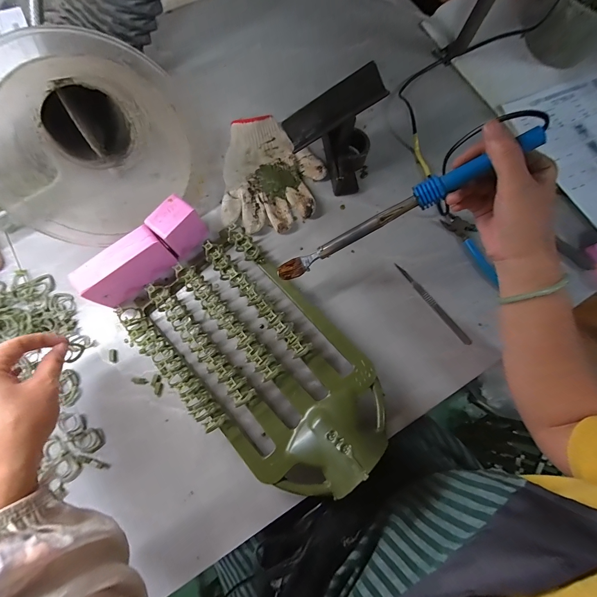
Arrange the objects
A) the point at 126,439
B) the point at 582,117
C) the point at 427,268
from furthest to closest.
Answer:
the point at 582,117 → the point at 427,268 → the point at 126,439

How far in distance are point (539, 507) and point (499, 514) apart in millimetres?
31

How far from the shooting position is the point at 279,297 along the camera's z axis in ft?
1.342

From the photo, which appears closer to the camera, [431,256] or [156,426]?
[156,426]

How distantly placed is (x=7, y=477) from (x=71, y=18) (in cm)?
54.5

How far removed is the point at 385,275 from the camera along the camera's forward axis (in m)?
0.425

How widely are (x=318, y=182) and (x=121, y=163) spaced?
288mm

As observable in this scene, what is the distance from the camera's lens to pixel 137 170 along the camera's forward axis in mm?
428

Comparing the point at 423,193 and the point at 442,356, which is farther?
the point at 442,356

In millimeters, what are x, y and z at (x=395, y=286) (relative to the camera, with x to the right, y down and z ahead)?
(137, -17, 422)

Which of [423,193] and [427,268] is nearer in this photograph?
[423,193]

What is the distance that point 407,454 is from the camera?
1.464 feet

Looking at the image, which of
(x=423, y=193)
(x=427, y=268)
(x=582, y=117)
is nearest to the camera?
(x=423, y=193)

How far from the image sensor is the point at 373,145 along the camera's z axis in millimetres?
480

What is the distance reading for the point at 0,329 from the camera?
385 mm

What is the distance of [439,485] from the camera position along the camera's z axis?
34.0cm

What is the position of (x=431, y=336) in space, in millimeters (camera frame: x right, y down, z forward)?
(182, 52, 408)

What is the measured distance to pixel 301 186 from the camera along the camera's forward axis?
1.474 feet

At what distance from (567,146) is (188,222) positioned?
0.638 metres

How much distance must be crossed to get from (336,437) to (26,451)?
26.7cm

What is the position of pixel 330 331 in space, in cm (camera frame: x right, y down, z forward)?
(3.9, 4.1, 37.0)

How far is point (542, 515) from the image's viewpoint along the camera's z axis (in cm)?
22.6

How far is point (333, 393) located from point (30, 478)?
0.276 metres
